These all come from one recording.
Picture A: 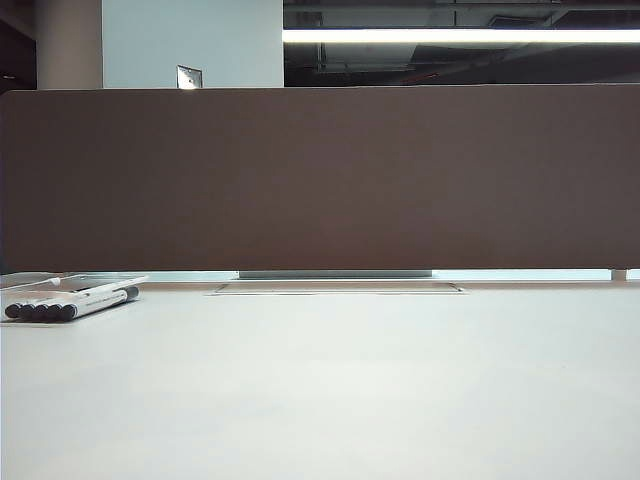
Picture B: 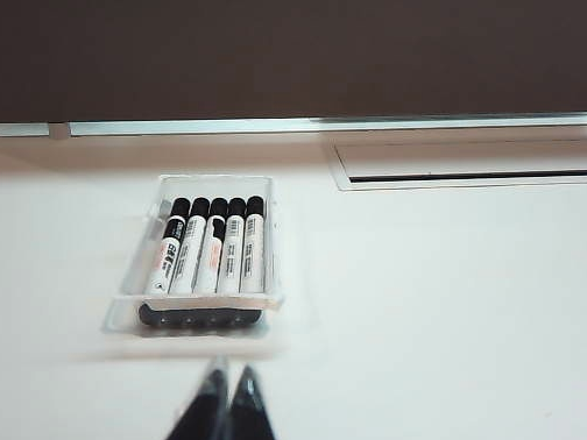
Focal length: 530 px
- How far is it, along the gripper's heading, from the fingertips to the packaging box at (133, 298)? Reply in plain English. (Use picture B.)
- 7.1 inches in the pointing direction.
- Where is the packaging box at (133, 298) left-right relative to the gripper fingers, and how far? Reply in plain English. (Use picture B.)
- 3.3 inches to the left to line up with the packaging box at (133, 298).
